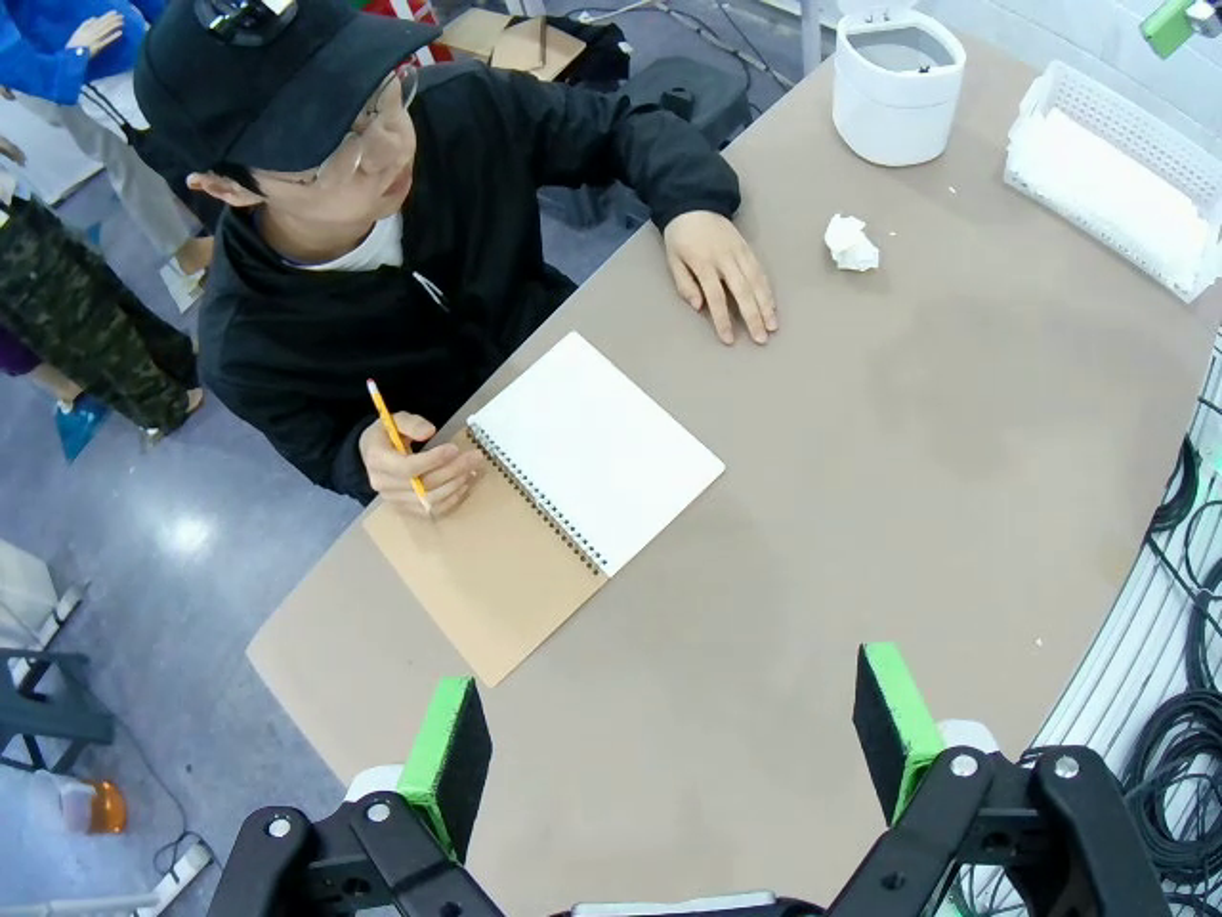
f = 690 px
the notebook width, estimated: 27.9 cm
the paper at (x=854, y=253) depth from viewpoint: 63.4 cm
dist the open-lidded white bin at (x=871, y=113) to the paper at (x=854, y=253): 16.6 cm
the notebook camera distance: 61.4 cm
